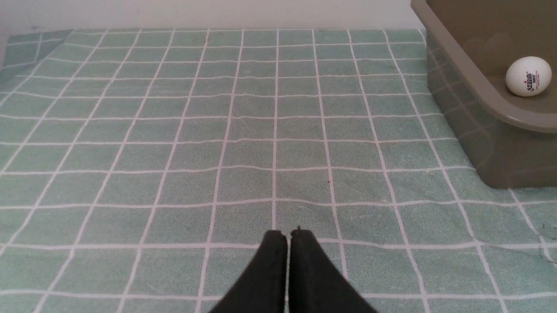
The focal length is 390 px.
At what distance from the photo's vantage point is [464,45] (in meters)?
0.42

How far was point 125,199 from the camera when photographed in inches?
12.32

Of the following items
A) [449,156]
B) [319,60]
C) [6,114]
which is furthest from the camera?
[319,60]

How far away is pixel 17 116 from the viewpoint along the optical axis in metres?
0.40

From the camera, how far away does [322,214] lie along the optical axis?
298 millimetres

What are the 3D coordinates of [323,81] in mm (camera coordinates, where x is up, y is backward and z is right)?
(91, -446, 50)

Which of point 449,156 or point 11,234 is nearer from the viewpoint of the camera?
point 11,234

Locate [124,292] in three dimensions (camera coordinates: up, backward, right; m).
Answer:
(-0.084, -0.253, -0.100)

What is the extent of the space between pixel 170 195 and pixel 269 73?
210 millimetres

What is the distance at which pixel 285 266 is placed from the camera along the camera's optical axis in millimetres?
96

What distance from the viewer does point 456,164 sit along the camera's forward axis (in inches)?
13.26

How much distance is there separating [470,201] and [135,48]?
429 mm

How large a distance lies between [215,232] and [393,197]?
0.463 feet

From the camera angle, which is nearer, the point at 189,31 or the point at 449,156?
the point at 449,156

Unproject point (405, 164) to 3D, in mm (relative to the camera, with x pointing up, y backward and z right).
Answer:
(-3, -339, 108)

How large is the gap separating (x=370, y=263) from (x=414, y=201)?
0.07 meters

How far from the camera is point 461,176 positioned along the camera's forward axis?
0.33 meters

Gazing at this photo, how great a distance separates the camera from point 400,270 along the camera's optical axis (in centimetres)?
26.1

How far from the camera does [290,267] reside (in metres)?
0.10

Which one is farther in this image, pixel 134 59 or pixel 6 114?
pixel 134 59

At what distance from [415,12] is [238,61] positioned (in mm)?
211

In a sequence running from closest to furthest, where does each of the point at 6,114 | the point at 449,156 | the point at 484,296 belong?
the point at 484,296 → the point at 449,156 → the point at 6,114

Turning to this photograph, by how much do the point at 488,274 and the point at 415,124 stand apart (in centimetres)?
16.7
